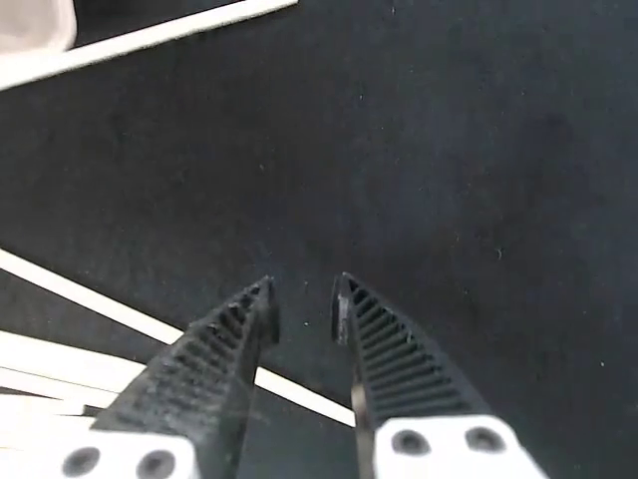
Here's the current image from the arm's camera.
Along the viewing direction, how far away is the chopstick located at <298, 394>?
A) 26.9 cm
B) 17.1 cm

B

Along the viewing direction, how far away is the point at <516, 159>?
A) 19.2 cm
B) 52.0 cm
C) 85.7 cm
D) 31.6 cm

A

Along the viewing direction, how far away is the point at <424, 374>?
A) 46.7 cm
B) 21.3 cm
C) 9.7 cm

C

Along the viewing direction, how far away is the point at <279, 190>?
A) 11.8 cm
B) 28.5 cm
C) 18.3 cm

C

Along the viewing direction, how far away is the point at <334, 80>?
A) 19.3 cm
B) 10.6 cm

A

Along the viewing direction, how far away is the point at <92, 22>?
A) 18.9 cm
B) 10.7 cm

A

